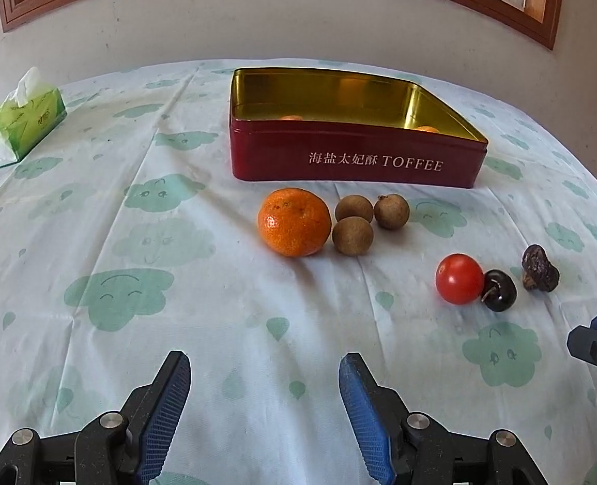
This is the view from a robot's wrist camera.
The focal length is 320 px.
> If I'm looking through this camera, how far away is the surface at x=229, y=77?
Options: 46.8 cm | 78.8 cm | 27.8 cm
46.8 cm
> Give me the depth of the surface at x=167, y=48.
Options: 88.0 cm | 61.2 cm
61.2 cm
> how much behind the surface at x=270, y=177 is the surface at x=170, y=77
Options: 22.1 cm | 13.1 cm
22.1 cm
> How far is the surface at x=148, y=256 from where the picture was taken?
Options: 18.3 cm | 10.9 cm
18.3 cm
> Which object, the surface at x=389, y=380 or the surface at x=290, y=147, has more distance to the camera?
Options: the surface at x=290, y=147 | the surface at x=389, y=380
the surface at x=290, y=147
